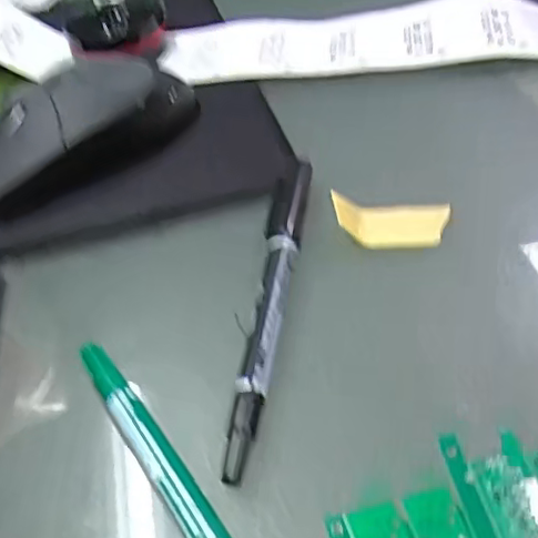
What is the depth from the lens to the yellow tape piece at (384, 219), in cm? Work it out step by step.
Opposite edges: (331, 201), (450, 215)
True span across the view: about 4.4 cm
Apparent span = sqrt((450 - 331)^2 + (215 - 201)^2) = 120 px
Focal length: about 690 px
Distance = focal length * true span / apparent span = 690 * 4.4 / 120 = 25.3 cm
